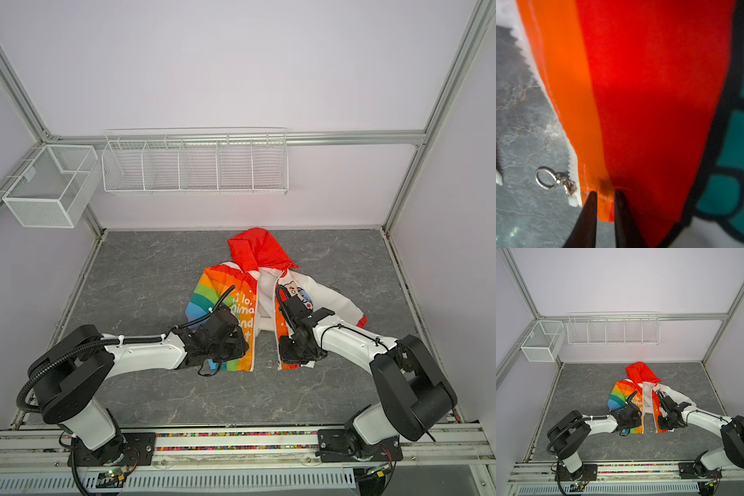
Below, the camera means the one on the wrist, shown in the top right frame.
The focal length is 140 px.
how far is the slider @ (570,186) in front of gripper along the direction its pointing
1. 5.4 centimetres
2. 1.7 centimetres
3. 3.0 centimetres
2. 1.7 centimetres
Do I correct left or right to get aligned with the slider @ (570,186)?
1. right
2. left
2. left
